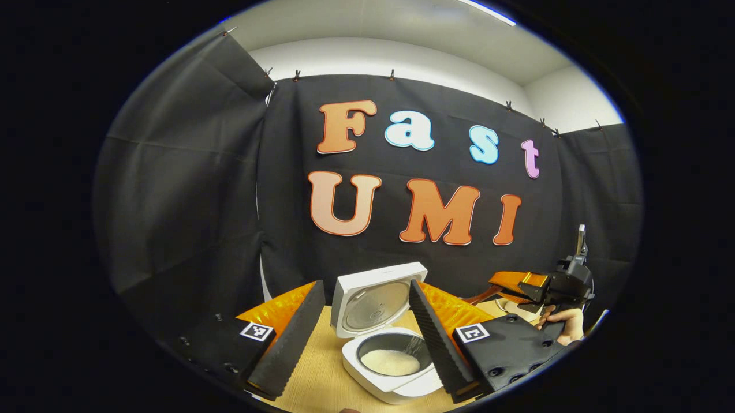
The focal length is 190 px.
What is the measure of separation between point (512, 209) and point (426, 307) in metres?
1.001

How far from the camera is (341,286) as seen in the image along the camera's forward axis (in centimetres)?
28.3

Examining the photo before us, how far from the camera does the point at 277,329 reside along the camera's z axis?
7.3cm

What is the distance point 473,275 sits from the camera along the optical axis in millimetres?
778

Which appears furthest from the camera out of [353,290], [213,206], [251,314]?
[213,206]

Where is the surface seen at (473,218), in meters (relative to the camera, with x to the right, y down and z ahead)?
(0.504, 0.066, 0.771)

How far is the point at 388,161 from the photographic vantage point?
0.772 m

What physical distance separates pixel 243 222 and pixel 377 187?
61.0cm

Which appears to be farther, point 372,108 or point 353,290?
point 372,108

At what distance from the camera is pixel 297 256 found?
822 millimetres

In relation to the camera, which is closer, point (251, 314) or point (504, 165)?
point (251, 314)

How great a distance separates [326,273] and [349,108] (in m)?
0.901

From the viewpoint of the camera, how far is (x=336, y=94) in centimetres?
76.6

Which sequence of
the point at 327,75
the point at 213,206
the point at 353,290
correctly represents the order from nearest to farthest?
the point at 353,290 < the point at 213,206 < the point at 327,75

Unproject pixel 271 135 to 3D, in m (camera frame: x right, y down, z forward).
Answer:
(-0.470, -0.397, 0.752)

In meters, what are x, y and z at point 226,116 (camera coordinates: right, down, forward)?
(-0.559, -0.406, 0.482)

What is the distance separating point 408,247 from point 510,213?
23.80 inches

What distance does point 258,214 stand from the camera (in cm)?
76.9

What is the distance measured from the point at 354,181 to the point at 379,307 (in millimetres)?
565

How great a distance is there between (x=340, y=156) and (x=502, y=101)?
4.042 ft

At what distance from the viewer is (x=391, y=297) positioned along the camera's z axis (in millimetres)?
371

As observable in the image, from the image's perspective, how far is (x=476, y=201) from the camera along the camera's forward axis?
77.0 centimetres

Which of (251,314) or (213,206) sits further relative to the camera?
(213,206)
